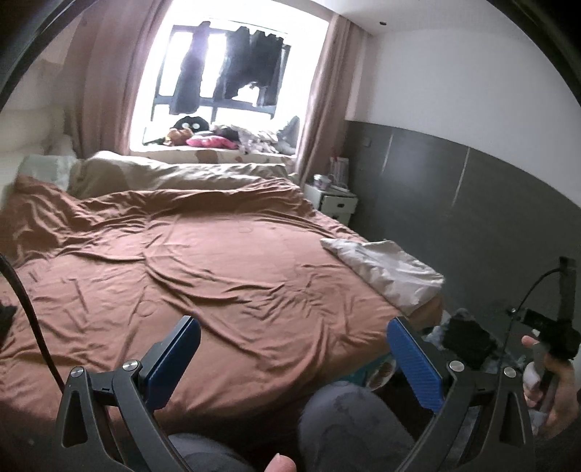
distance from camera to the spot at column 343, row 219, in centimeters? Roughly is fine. 210
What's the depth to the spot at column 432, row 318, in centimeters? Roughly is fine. 62
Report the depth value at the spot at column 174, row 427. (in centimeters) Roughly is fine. 24
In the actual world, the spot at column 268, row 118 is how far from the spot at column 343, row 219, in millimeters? 1633
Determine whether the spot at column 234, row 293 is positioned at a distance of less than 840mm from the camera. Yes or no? yes
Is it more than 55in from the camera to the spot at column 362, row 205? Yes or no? yes
